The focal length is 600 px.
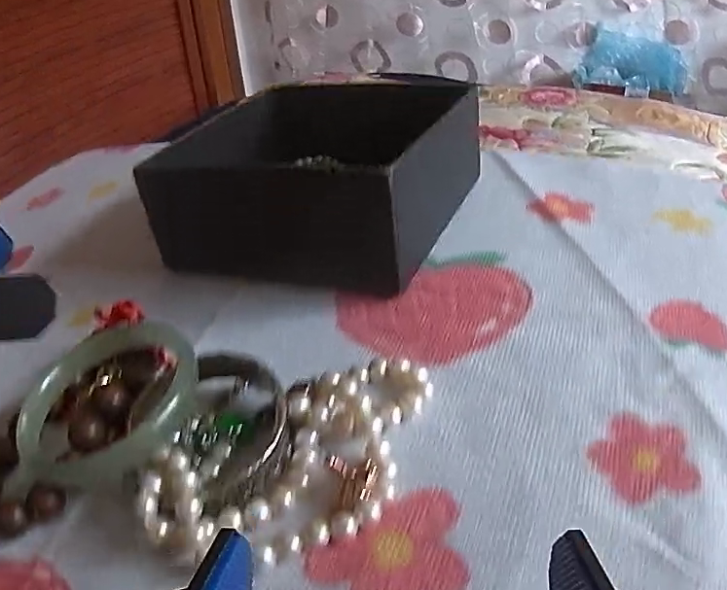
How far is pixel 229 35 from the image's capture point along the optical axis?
2.233 meters

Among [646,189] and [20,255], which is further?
[20,255]

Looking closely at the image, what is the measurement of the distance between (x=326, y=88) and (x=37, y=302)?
0.227 metres

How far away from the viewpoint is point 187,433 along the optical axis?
7.06 inches

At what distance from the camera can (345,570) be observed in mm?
143

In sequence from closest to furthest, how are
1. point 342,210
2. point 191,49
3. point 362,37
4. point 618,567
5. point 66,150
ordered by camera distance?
point 618,567, point 342,210, point 66,150, point 191,49, point 362,37

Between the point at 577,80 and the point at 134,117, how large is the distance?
1403 mm

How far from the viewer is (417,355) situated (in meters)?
0.212

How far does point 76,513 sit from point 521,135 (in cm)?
114.6

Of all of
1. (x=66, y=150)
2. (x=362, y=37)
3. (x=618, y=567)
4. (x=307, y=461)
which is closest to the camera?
(x=618, y=567)

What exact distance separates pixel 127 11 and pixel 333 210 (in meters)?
1.181

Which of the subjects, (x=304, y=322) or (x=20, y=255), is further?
(x=20, y=255)

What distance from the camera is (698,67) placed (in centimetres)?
168.6

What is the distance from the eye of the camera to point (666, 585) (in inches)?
4.90

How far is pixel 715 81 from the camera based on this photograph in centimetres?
167.4

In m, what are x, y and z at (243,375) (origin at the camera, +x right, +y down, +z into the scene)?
(-0.041, 0.027, 0.200)

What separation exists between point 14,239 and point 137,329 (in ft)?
0.778

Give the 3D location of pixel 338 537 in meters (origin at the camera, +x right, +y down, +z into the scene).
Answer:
(-0.007, 0.065, 0.152)

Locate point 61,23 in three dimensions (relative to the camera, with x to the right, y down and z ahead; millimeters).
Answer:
(-577, -543, 968)

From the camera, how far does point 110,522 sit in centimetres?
16.5

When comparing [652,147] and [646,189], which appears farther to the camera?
[652,147]

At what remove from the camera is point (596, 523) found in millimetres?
144

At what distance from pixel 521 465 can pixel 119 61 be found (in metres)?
1.250
